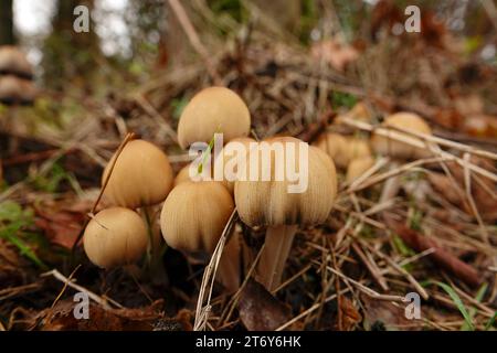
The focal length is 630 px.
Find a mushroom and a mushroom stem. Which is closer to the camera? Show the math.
Mushroom: pixel (284, 202), depth ≈ 14.6 cm
Mushroom stem: pixel (275, 255), depth ≈ 16.9 cm
Comparison: 14.6 < 16.9
Answer: mushroom
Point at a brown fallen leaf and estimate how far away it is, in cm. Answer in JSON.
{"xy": [388, 316], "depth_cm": 17.7}
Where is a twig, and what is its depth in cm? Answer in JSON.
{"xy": [81, 289], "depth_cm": 16.7}
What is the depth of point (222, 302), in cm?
17.5
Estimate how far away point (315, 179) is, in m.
0.147
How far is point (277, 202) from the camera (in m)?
0.146
